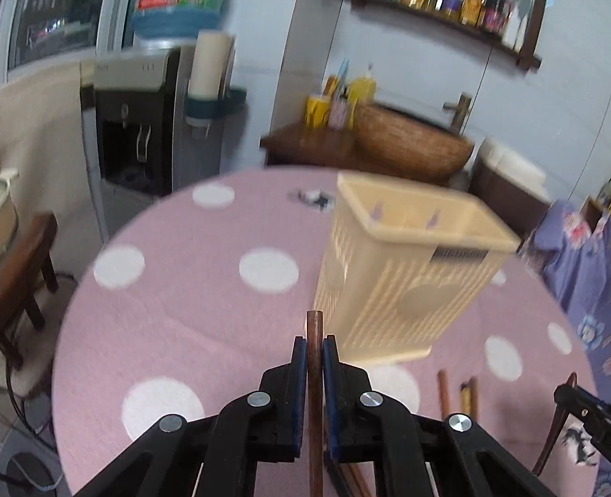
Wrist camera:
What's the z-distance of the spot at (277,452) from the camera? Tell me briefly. Close to 2.3 inches.
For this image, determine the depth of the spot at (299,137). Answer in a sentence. It's about 31.4 inches away.
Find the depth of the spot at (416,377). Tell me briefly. Close to 9.7 inches.
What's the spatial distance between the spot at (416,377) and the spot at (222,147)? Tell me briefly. Just about 34.5 inches.
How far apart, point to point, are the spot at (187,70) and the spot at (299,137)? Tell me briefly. Estimated: 15.0 inches.
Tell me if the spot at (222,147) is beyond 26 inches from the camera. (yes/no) yes
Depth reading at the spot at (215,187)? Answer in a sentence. The spot at (215,187) sits about 18.3 inches away.
